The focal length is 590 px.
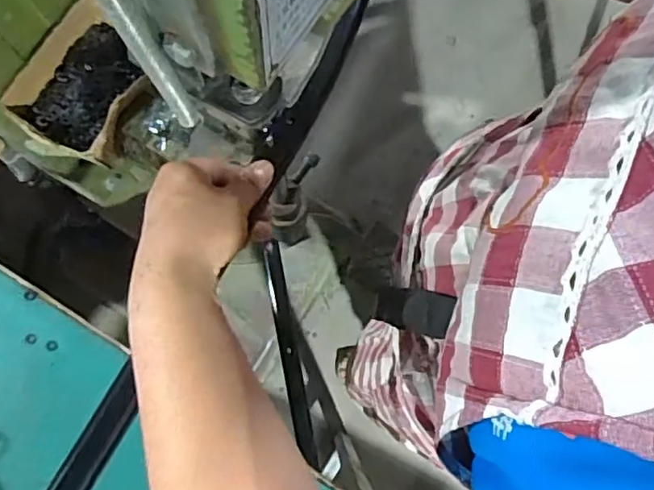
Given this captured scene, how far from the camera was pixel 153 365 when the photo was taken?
0.998ft

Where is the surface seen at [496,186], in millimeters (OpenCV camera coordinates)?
(112, -38, 386)

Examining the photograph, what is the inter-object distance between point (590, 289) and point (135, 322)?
227 millimetres

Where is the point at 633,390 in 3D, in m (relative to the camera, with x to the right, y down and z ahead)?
(0.094, 0.045, 0.174)

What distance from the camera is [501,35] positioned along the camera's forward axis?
1511 millimetres

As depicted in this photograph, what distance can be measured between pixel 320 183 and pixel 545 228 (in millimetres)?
1239

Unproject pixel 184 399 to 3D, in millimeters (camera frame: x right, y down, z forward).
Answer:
(-70, 76, 291)

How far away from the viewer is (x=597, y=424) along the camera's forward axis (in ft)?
0.580

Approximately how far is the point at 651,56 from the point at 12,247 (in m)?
1.404

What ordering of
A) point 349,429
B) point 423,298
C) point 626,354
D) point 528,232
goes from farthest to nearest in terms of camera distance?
point 349,429 > point 423,298 > point 528,232 > point 626,354

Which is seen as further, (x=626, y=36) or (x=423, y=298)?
(x=423, y=298)

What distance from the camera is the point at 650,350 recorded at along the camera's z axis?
0.173 meters

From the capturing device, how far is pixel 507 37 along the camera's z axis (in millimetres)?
1510

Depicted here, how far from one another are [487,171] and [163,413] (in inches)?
10.05

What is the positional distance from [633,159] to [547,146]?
0.049 m

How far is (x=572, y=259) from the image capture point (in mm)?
207

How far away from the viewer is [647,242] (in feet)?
0.630

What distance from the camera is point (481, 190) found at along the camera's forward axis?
0.390m

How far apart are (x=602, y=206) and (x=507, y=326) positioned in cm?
5.7

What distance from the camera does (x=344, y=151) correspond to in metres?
1.488

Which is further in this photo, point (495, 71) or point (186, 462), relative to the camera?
point (495, 71)

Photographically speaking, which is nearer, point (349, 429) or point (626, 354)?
point (626, 354)

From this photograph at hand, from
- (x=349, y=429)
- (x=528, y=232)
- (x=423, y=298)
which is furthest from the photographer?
(x=349, y=429)
